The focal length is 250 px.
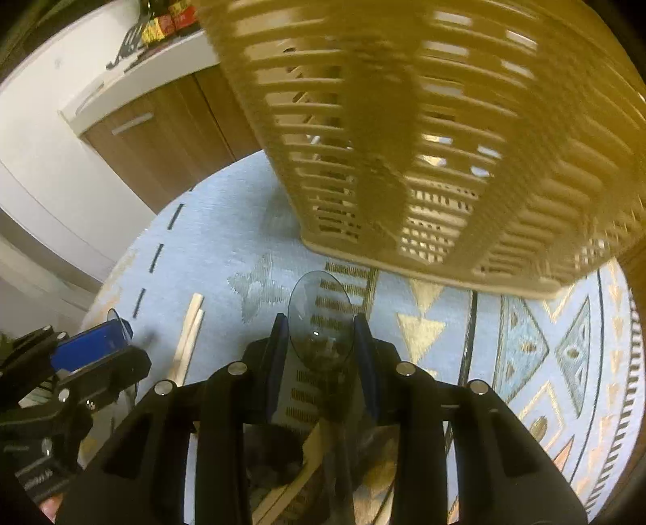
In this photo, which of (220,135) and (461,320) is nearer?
(461,320)

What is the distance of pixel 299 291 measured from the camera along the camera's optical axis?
13.6cm

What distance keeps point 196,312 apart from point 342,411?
10.6 cm

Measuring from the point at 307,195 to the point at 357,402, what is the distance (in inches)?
3.91

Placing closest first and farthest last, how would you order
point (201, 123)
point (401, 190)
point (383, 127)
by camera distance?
point (383, 127), point (401, 190), point (201, 123)

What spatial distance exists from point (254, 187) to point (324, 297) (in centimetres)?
10.2

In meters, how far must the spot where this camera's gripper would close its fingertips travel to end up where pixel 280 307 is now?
0.027

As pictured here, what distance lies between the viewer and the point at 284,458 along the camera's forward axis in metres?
0.098

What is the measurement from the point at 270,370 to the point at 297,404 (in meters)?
0.049

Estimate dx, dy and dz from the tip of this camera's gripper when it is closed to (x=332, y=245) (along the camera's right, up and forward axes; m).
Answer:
(0.005, 0.046, 0.005)

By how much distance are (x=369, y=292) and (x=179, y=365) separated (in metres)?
0.127

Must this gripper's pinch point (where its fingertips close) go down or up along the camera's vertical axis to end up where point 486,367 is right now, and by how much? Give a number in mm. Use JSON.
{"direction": "down", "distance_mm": 18}

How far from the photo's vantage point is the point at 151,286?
0.161 meters

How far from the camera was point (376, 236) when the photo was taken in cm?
10.9

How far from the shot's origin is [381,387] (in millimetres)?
72

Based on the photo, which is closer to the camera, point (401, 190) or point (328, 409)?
point (401, 190)

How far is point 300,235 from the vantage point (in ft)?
0.454

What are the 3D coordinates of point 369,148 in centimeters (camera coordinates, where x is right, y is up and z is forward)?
(1.3, 3.2, 6.4)

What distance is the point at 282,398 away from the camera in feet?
0.373

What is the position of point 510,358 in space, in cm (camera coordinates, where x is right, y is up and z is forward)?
(10.1, -5.2, 9.8)

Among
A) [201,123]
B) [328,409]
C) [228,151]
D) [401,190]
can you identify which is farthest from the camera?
[228,151]

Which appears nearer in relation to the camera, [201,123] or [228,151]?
[201,123]

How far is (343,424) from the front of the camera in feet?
0.338

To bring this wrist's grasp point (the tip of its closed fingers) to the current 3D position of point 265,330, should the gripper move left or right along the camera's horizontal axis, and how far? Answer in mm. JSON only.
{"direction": "left", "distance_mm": 32}

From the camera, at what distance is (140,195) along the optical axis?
529 mm

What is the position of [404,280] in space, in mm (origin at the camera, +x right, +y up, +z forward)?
(45, -10, 128)

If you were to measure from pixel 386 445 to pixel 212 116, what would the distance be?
410mm
